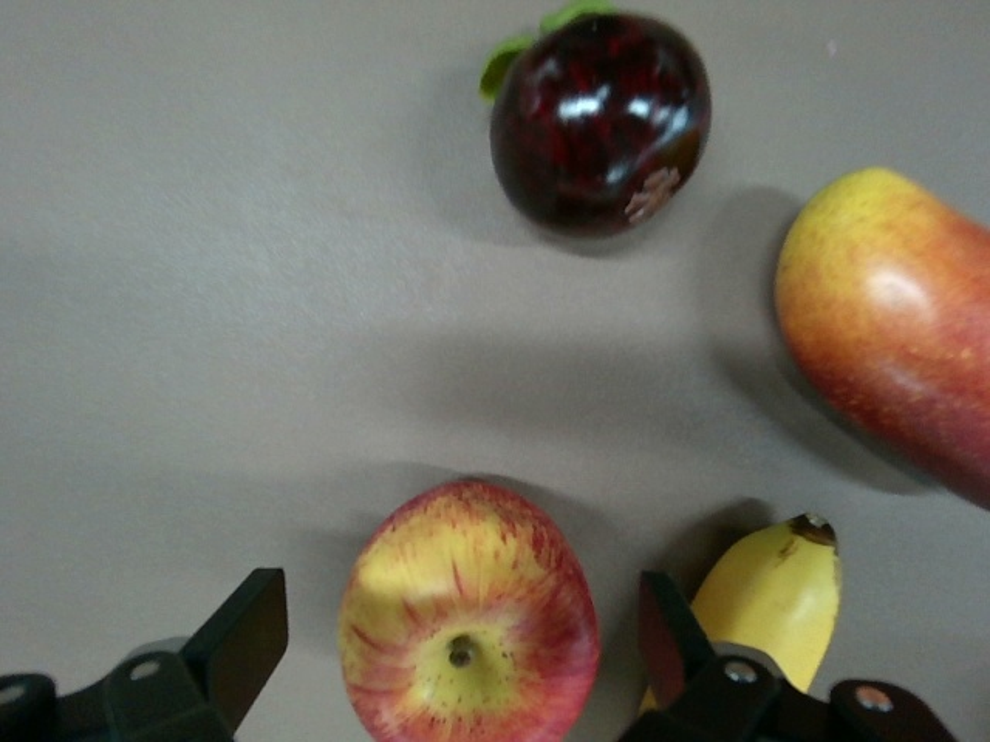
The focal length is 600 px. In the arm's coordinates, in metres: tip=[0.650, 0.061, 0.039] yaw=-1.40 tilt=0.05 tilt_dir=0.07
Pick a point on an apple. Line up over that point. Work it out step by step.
Apple: at (469, 611)
Where the gripper would land: (462, 604)
Offset right in the picture ≈ 0.003 m
Offset up in the picture ≈ 0.005 m
Picture right, in the arm's axes = (cos(yaw), sin(yaw)) = (cos(-1.40), sin(-1.40)) = (0.170, -0.985)
Picture up, in the arm's axes = (-sin(yaw), cos(yaw)) = (0.985, 0.170)
Move = offset right · picture right + offset up · picture up = 0.003 · (0.170, -0.985) + 0.005 · (0.985, 0.170) = (0.005, -0.002) m
Goal = tip + move = (0.650, 0.061) + (0.005, -0.002) = (0.655, 0.059) m
Distance to move = √(0.005² + (-0.002)²) = 0.005 m
Lined up already (within 0.02 m)? 0.005 < 0.02, so yes
